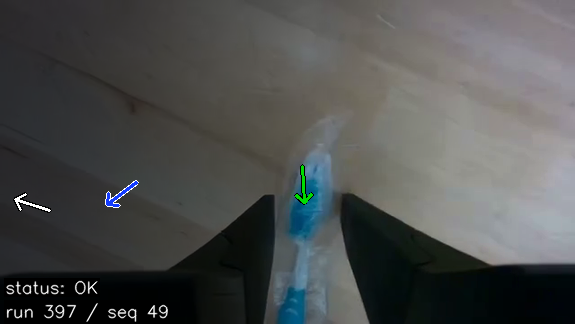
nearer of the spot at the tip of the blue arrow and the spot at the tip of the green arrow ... spot at the tip of the green arrow
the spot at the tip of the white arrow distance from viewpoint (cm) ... 14.7
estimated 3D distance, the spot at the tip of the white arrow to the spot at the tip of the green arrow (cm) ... 15.1
